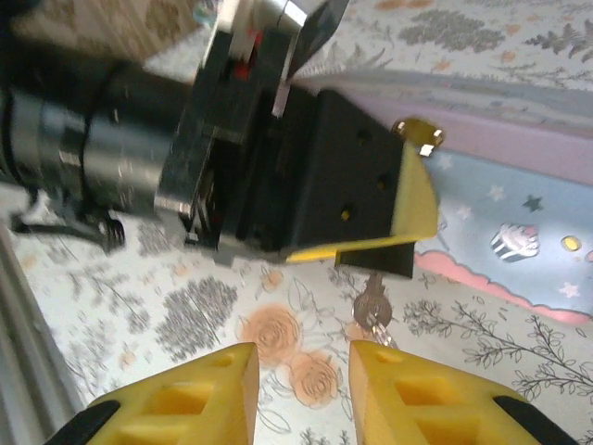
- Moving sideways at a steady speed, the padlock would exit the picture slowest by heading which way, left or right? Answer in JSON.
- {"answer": "left"}
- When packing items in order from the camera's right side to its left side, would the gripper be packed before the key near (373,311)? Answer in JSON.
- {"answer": "no"}
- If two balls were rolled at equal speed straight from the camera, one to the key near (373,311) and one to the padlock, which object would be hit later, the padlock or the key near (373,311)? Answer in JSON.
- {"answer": "the key"}
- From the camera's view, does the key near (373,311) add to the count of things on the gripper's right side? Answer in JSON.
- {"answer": "yes"}
